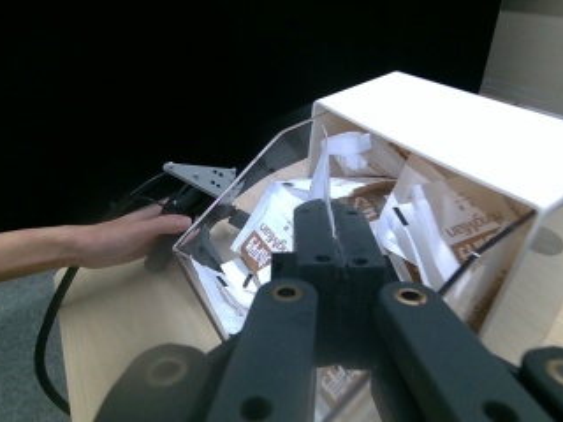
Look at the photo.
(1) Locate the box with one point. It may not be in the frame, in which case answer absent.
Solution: 481,132
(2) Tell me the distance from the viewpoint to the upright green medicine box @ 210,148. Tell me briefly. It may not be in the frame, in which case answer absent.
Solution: absent
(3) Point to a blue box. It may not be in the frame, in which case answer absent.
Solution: absent
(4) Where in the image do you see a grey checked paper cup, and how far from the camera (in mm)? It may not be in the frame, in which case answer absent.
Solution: absent
